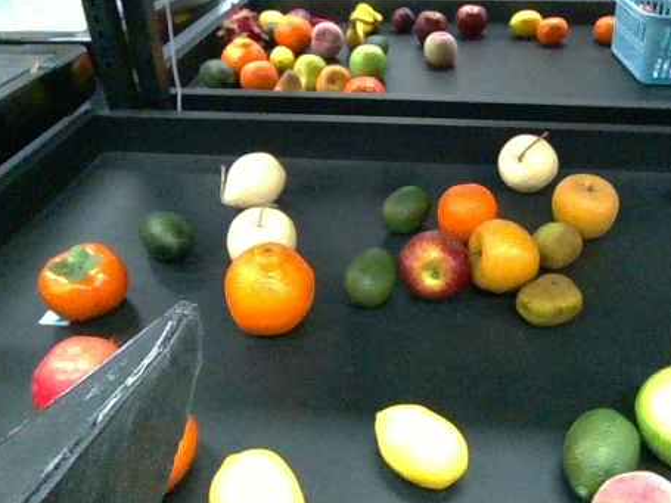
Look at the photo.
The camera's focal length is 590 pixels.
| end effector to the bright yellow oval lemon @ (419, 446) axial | 0.24 meters. |
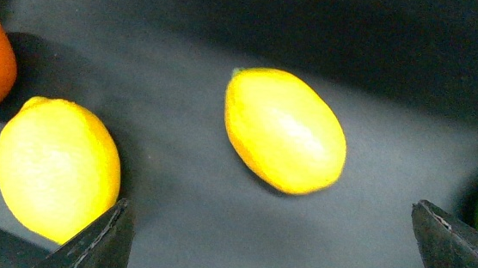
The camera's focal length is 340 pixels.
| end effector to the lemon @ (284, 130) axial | 0.09 meters. |
